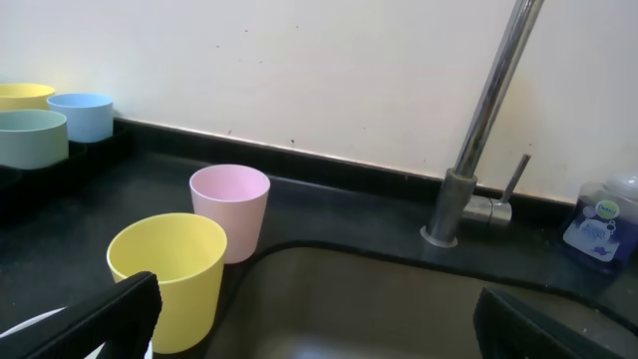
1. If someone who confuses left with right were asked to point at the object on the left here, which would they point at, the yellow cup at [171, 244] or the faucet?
the faucet
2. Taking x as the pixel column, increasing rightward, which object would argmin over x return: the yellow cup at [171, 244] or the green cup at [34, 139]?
the green cup
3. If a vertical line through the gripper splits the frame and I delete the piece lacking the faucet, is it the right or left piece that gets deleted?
left
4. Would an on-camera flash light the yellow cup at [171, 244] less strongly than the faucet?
no
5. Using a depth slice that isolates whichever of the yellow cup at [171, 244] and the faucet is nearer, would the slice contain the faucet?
no
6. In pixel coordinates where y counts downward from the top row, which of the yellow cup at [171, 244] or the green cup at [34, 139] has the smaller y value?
the green cup
